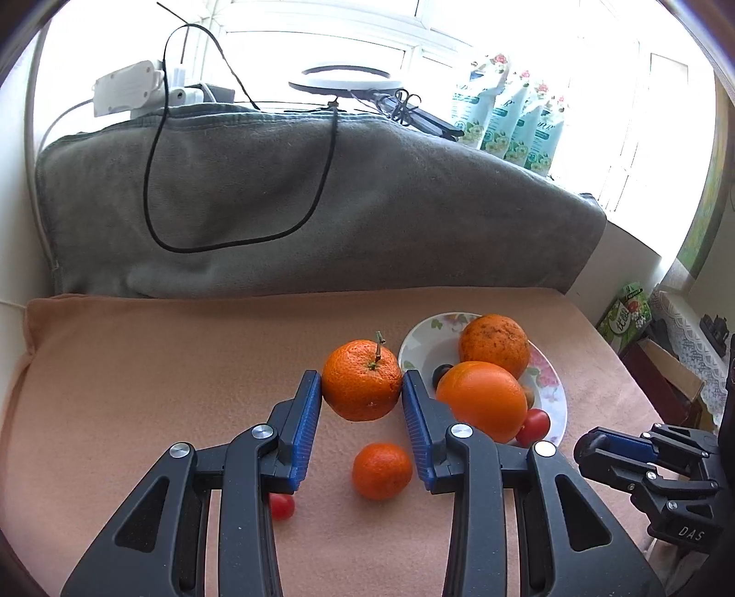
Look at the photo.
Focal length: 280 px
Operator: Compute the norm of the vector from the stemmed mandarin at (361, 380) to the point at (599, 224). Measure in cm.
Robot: About 51.3 cm.
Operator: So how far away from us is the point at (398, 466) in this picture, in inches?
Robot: It's roughly 6.1 in from the lens.
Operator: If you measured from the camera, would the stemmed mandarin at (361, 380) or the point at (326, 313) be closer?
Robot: It's the stemmed mandarin at (361, 380).
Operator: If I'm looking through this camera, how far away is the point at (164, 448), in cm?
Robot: It's about 15.1 cm away.
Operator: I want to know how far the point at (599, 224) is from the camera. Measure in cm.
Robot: The camera is 35.2 cm from the point at (599, 224).
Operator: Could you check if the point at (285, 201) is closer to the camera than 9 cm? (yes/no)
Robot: no
